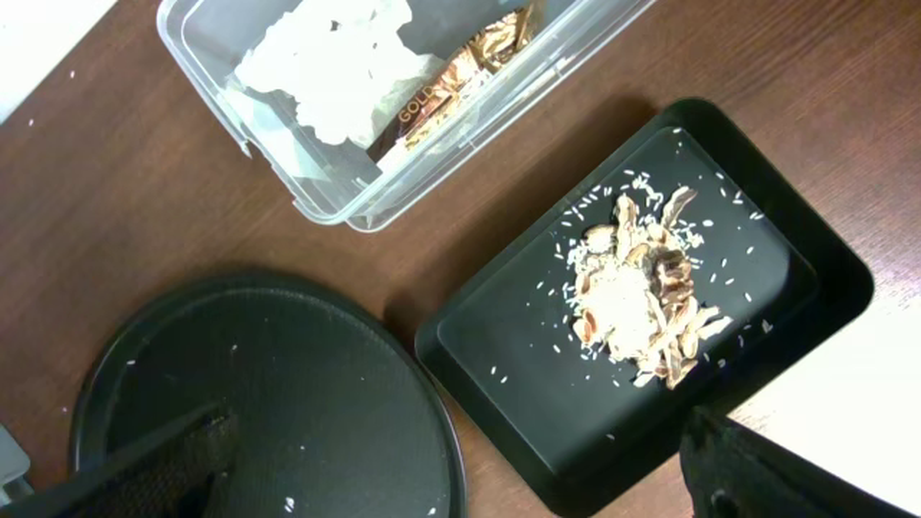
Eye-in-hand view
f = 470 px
am i left of the shallow black tray at (583, 430)
Return a boolean.
True
Does the end effector need a leftward or rightward shift to align with the gold-brown wrapper at (494, 45)?
right
What advance is still needed to bring the fingertips level with the gold-brown wrapper at (494, 45) (mm)?
299
What is the distance between the camera and the shallow black tray at (583, 430) (mm)?
368
